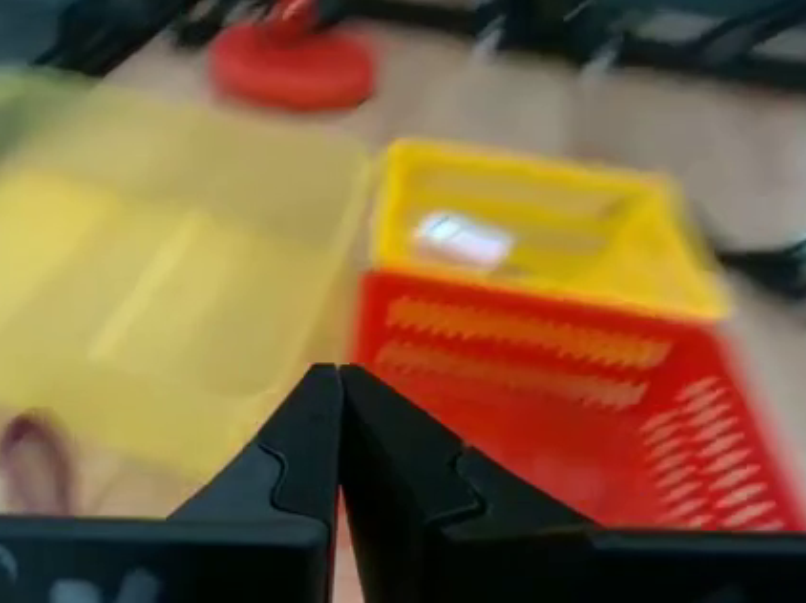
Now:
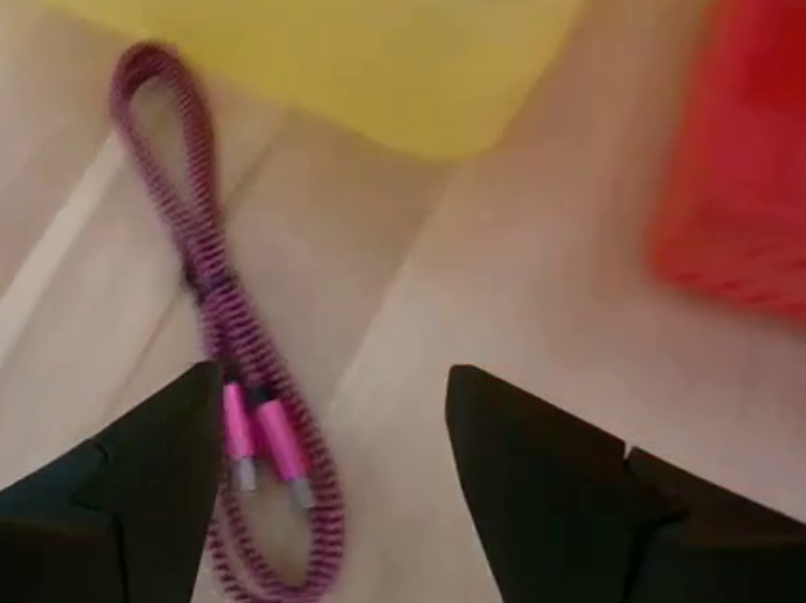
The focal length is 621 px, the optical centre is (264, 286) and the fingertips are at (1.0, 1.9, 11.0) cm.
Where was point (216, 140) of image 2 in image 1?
[73, 474]
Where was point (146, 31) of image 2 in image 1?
[22, 404]
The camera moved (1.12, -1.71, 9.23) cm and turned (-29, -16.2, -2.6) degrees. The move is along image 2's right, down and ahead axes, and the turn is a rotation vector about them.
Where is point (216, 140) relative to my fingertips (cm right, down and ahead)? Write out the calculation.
Match in image 1: (73, 474)
Lens distortion: small
Without the rotation = (73, 474) rotated by (29, 16.2, 2.6) degrees = (259, 145)
Shift in x = 259 - 216 = 43 px
Pixels from centre = 259 - 264 = -5 px
Depth = (focal length · move right - pixels from centre · move ahead) / shift = (621 · 1.12 - (-5) · 9.23) / 43 = (695.52 - (-46.15)) / 43 = 741.67 / 43 = 17.2 cm
Right of the camera = (x - centre x) · depth / focal length = (216 - 264) · 17.2 / 621 = -1.3 cm
Down from the camera = (y - centre y) · depth / focal length = (140 - 286) · 17.2 / 621 = -4.0 cm
From the fingertips = (right, down, depth) - fingertips = (-1.3, -4.0, 17.2) - (1.0, 1.9, 11.0) = (-2.3, -5.9, 6.2) cm
Would closing now pinch that exact spot? no
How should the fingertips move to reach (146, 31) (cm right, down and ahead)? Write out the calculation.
Match in image 1: (22, 404)
Lens distortion: small
Without the rotation = (22, 404) rotated by (29, 16.2, 2.6) degrees = (209, 75)
Shift in x = 209 - 146 = 63 px
Pixels from centre = 209 - 264 = -55 px
Depth = (focal length · move right - pixels from centre · move ahead) / shift = (621 · 1.12 - (-55) · 9.23) / 63 = (695.52 - (-507.65)) / 63 = 1203.17 / 63 = 19.1 cm
Right of the camera = (x - centre x) · depth / focal length = (146 - 264) · 19.1 / 621 = -3.6 cm
Down from the camera = (y - centre y) · depth / focal length = (31 - 286) · 19.1 / 621 = -7.8 cm
From the fingertips = (right, down, depth) - fingertips = (-3.6, -7.8, 19.1) - (1.0, 1.9, 11.0) = (-4.6, -9.7, 8.1) cm
Would closing now pinch that exact spot? no
